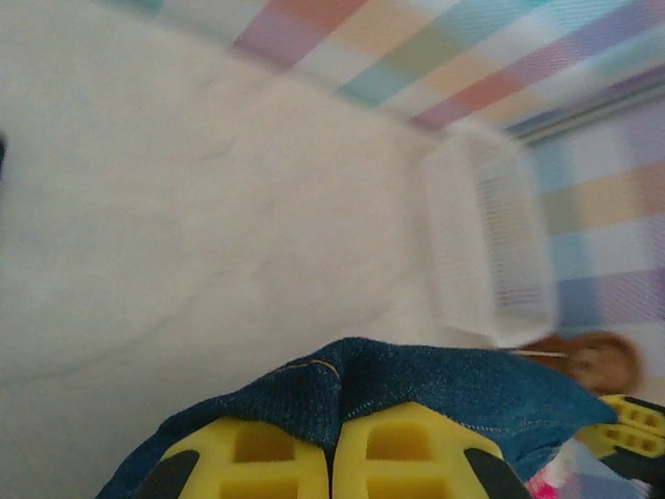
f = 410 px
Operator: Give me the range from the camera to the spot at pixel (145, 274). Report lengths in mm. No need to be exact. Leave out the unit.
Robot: 371
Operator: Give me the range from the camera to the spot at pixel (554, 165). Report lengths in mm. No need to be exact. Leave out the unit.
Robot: 793
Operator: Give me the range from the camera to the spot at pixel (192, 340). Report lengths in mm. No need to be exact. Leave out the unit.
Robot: 388
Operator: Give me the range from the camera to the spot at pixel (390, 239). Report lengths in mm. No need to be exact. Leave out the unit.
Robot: 618
